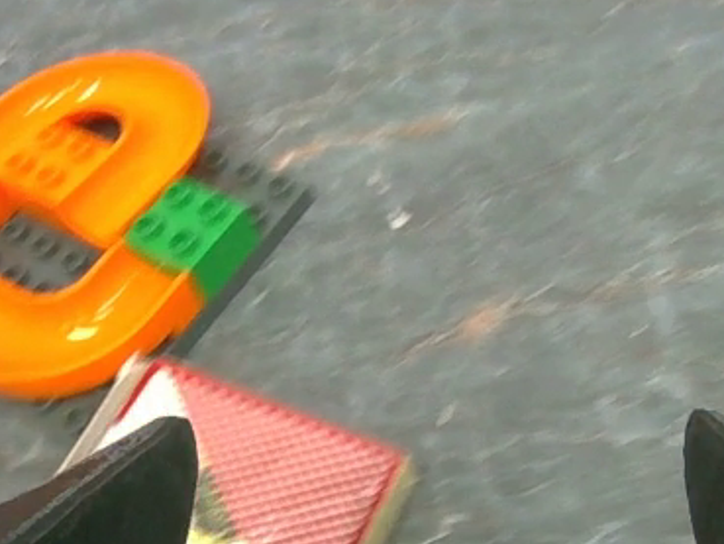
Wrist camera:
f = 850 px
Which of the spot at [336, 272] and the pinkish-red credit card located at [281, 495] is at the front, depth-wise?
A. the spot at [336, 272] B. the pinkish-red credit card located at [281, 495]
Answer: B. the pinkish-red credit card located at [281, 495]
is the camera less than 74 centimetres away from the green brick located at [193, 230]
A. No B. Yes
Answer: B. Yes
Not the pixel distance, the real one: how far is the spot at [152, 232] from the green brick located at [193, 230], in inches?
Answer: 0.5 inches
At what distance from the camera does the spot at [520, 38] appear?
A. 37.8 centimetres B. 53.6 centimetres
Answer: A. 37.8 centimetres
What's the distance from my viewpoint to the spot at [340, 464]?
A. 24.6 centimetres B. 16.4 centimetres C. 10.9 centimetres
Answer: A. 24.6 centimetres
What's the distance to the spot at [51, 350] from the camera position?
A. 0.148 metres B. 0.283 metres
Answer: B. 0.283 metres
